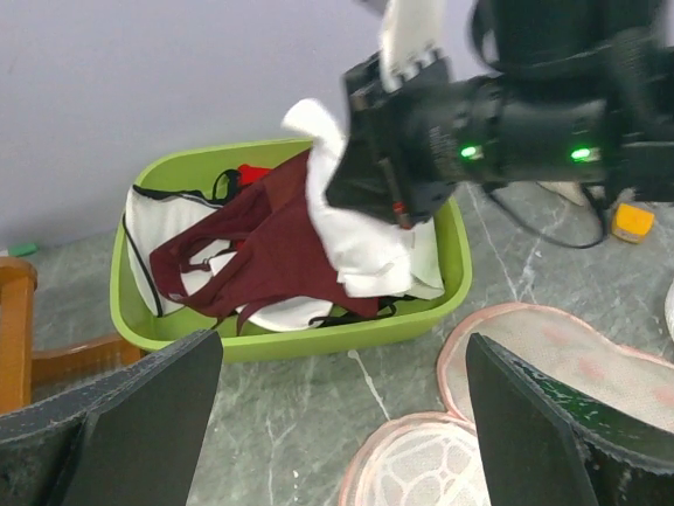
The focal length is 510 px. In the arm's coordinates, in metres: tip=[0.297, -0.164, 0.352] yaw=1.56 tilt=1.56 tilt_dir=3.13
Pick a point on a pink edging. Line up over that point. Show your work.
Pink edging: pixel (504, 309)
Spot straight below the gripper: below the picture
Offset right in the picture ≈ 0.162 m
Offset up in the picture ≈ 0.252 m
Picture right, in the arm's axes = (cos(yaw), sin(yaw)) = (cos(1.56), sin(1.56)) = (0.011, 1.000)
Picture up, in the arm's axes = (-sin(yaw), cos(yaw)) = (-1.000, 0.011)
Move = offset right × picture right + offset up × picture up = 0.162 × (0.011, 1.000) + 0.252 × (-1.000, 0.011) = (-0.250, 0.165) m
Target = tip + move = (0.297, -0.164) + (-0.250, 0.165) = (0.047, 0.001) m
Length of the move = √((-0.250)² + 0.165²) = 0.300 m
Already lined up (within 0.02 m)? 0.300 ≥ 0.02, so no
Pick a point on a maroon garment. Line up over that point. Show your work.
Maroon garment: pixel (279, 269)
Spot straight below the gripper: below the picture
Offset right in the picture ≈ -0.079 m
Offset up in the picture ≈ 0.248 m
Picture right, in the arm's axes = (cos(yaw), sin(yaw)) = (cos(1.56), sin(1.56)) = (0.011, 1.000)
Picture up, in the arm's axes = (-sin(yaw), cos(yaw)) = (-1.000, 0.011)
Move = offset right × picture right + offset up × picture up = -0.079 × (0.011, 1.000) + 0.248 × (-1.000, 0.011) = (-0.249, -0.076) m
Target = tip + move = (0.297, -0.164) + (-0.249, -0.076) = (0.048, -0.240) m
Length of the move = √((-0.249)² + (-0.076)²) = 0.260 m
Already lined up (within 0.02 m)? 0.260 ≥ 0.02, so no
